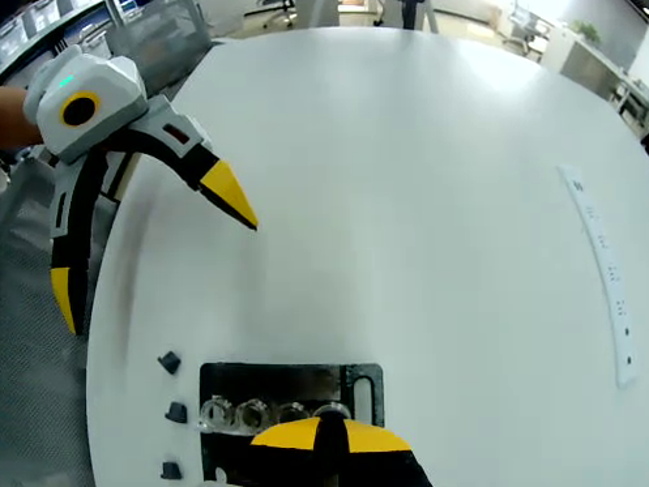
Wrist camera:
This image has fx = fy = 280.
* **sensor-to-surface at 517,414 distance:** 15 centimetres
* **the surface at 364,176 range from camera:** 26 centimetres
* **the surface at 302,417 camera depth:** 13 centimetres
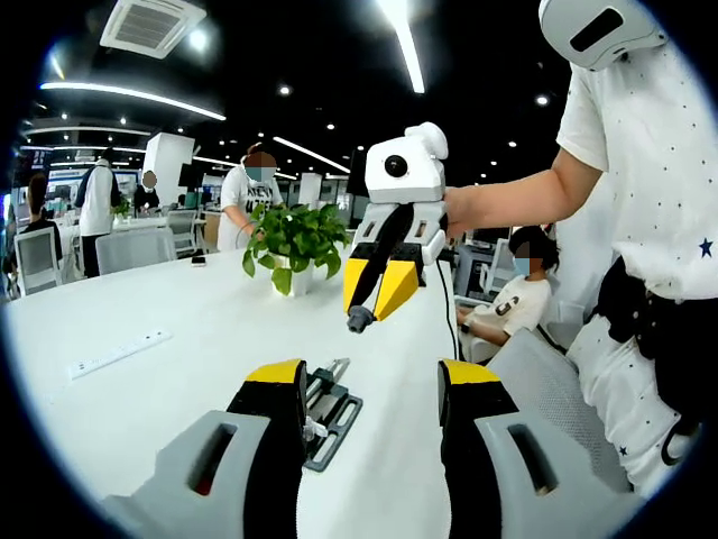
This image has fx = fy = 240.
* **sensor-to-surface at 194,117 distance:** 303 centimetres
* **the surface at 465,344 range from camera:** 98 centimetres
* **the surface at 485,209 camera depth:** 28 centimetres
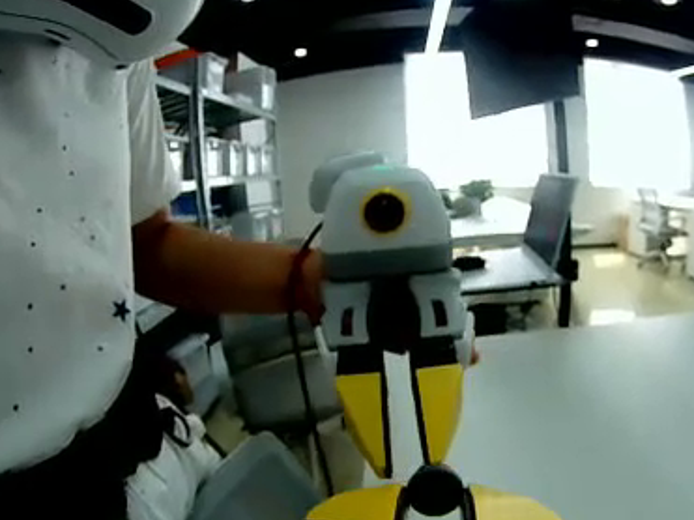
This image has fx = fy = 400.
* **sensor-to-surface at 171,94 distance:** 189 centimetres
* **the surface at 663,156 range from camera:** 379 centimetres
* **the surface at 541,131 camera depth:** 405 centimetres
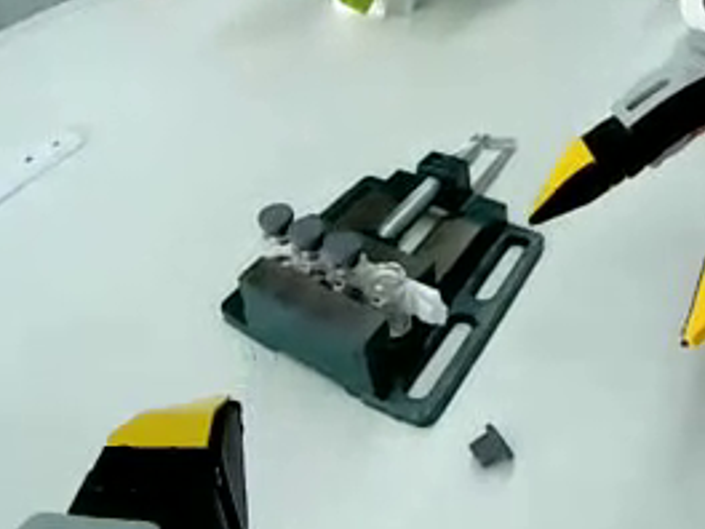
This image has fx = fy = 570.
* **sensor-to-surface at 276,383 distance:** 28 centimetres
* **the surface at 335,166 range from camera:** 43 centimetres
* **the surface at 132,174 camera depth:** 45 centimetres
